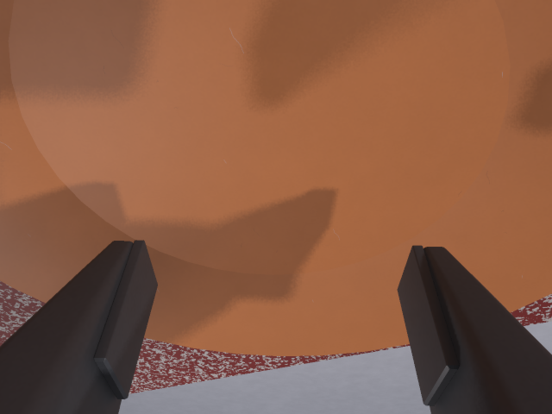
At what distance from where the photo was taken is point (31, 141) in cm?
12.5

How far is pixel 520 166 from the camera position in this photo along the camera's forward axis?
4.73 inches

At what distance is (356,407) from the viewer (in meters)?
2.173

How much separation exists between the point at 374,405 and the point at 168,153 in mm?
2319

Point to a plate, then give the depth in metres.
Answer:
(277, 157), 0.126 metres

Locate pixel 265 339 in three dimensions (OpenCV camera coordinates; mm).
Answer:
(-5, 60, 191)

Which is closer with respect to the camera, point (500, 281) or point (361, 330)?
point (500, 281)

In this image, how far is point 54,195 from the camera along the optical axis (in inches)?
5.51

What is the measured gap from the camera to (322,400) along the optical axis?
6.967 ft

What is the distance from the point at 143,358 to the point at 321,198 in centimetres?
17.0

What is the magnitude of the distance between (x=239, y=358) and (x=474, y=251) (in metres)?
0.149

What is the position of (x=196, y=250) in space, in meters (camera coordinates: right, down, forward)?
(-0.030, 0.017, 0.161)

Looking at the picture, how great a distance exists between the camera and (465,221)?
0.139 m

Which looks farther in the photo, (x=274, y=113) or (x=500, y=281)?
(x=500, y=281)

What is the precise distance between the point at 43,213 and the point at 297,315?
105 millimetres

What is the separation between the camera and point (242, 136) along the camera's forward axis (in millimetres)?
121

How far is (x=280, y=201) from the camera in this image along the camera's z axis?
13.9 centimetres
